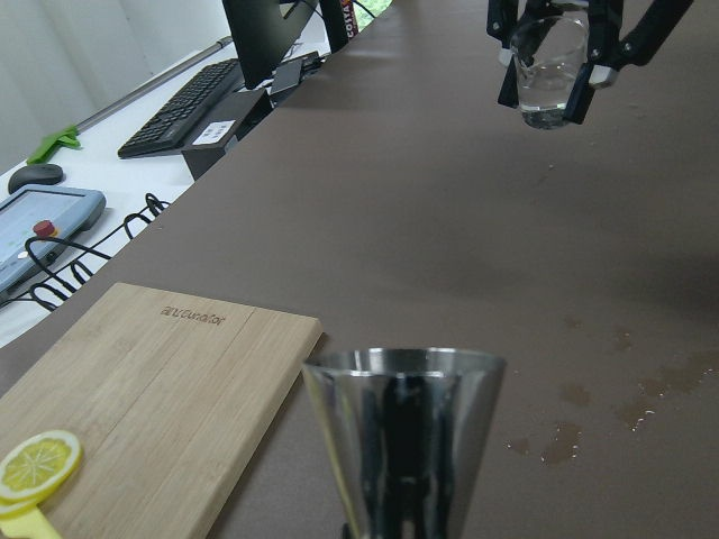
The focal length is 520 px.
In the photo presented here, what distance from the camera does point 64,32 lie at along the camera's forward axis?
6.918ft

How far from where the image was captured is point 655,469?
0.310 meters

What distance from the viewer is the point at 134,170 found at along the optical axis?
1.008 metres

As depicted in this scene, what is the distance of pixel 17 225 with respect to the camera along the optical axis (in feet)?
2.864

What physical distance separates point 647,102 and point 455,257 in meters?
0.353

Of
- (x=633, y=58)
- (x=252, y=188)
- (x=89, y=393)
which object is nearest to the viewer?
(x=633, y=58)

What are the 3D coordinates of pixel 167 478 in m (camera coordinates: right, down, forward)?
(-0.129, 0.139, 0.350)

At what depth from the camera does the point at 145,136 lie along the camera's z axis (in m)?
1.066

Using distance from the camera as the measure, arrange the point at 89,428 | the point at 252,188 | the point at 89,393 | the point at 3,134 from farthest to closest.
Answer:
1. the point at 3,134
2. the point at 252,188
3. the point at 89,393
4. the point at 89,428

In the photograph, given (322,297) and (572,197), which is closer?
(322,297)

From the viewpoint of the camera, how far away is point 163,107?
1.188 meters

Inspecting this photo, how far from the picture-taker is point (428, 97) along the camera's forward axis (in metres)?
0.765

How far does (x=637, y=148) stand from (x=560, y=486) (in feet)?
1.324

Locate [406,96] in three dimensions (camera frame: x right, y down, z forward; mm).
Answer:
(69, -265, 785)

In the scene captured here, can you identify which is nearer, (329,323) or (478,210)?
(329,323)

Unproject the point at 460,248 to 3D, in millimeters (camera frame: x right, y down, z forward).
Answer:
(95, -23, 496)

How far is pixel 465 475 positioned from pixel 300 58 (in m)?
1.172

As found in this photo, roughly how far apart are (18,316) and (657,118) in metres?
0.846

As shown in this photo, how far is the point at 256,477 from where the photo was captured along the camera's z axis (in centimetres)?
35.8

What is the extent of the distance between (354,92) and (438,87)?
0.135 m

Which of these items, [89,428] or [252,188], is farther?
[252,188]

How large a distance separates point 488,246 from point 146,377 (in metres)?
0.321

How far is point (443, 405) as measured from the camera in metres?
0.102
